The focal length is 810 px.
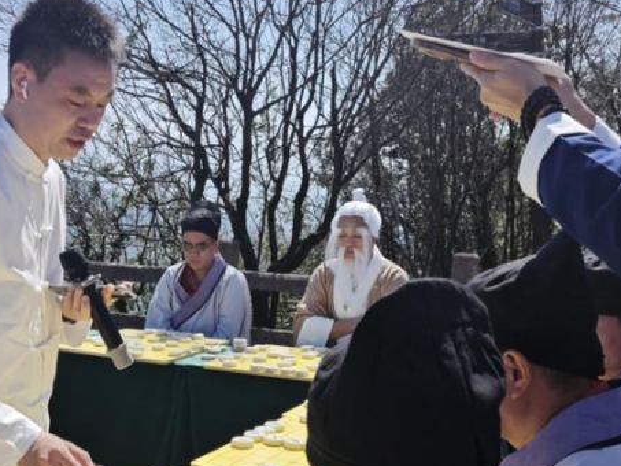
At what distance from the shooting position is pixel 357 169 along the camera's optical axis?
10.8m

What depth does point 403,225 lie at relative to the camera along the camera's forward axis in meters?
11.1

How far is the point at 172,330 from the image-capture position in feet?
18.5

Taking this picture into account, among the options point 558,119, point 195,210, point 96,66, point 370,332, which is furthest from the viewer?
point 195,210

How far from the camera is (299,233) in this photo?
11.3m

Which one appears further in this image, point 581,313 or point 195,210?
point 195,210

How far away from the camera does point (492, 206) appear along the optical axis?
1152 centimetres

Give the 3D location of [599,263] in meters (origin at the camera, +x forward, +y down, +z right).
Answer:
(2.36, 0.09, 0.82)

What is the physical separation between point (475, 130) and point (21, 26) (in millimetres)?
9307

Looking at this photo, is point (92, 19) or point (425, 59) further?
point (425, 59)

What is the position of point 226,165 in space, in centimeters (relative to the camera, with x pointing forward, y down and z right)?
(1105, -92, -115)

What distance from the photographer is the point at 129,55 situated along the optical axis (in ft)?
34.1

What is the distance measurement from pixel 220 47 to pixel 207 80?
0.45 metres

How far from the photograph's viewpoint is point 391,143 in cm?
1084

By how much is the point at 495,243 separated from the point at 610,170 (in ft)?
34.0

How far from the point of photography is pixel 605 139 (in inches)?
62.9

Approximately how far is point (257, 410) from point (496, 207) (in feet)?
26.0

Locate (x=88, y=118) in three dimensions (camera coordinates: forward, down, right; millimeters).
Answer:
(2239, -320, -622)

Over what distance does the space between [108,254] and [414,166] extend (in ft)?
14.5

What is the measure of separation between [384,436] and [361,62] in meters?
9.85

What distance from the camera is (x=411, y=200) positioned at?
11076 mm

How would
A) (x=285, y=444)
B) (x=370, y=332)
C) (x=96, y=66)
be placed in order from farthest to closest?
(x=285, y=444), (x=96, y=66), (x=370, y=332)

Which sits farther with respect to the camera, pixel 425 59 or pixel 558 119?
pixel 425 59
